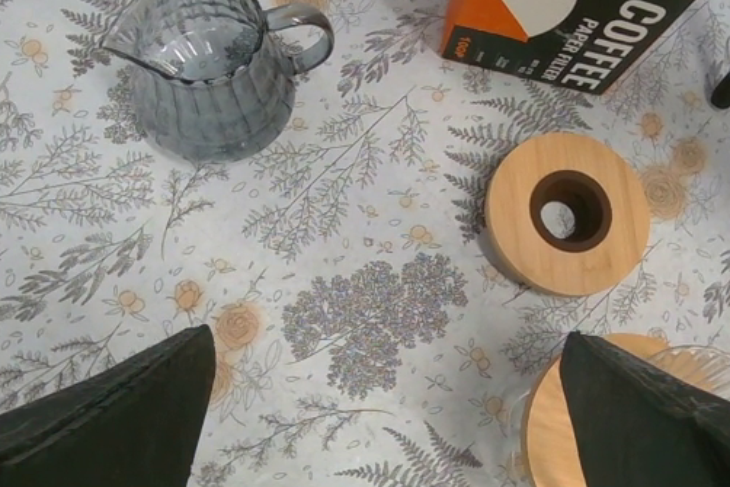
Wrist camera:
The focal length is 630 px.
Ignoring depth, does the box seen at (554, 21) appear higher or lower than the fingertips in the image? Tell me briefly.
In the image, the box seen at (554, 21) appears higher than the fingertips.
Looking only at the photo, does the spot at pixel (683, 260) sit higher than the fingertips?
Yes.
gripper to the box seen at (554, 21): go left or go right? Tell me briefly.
Looks like right.
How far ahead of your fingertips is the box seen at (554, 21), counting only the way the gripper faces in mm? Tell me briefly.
315 millimetres in the pointing direction.
